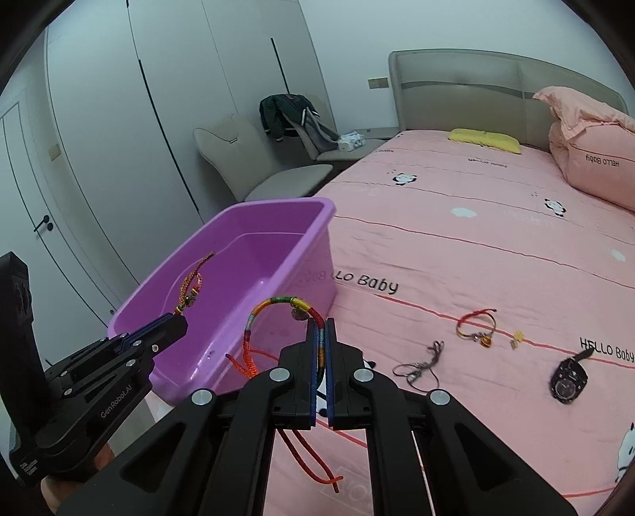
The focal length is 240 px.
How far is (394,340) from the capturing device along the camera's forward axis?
36.2 centimetres

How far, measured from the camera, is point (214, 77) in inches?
39.15

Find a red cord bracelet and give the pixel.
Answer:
(476, 328)

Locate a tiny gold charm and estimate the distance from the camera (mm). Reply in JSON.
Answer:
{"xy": [517, 337], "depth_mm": 291}

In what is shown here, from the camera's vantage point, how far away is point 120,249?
907mm

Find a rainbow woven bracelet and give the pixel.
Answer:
(278, 308)

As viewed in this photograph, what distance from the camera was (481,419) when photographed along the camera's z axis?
22.3 centimetres

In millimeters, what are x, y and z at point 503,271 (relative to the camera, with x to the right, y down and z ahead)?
(384, 1, 402)

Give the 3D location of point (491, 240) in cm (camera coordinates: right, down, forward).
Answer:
(41.4, -7.3, 47.8)

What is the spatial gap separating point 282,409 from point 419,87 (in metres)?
1.821

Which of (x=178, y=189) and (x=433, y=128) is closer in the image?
(x=178, y=189)

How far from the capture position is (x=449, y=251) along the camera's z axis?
19.11 inches

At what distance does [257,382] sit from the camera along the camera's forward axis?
7.4 cm

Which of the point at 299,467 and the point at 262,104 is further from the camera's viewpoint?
the point at 262,104

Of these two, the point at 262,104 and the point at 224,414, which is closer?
the point at 224,414

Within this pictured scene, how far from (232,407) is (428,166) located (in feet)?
3.471

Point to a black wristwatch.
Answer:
(568, 379)

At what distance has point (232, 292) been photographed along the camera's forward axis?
49.3cm

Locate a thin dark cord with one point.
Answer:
[422, 367]

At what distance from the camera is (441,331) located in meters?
0.350

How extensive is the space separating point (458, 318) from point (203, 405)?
0.404 metres

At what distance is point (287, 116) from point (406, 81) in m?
0.868
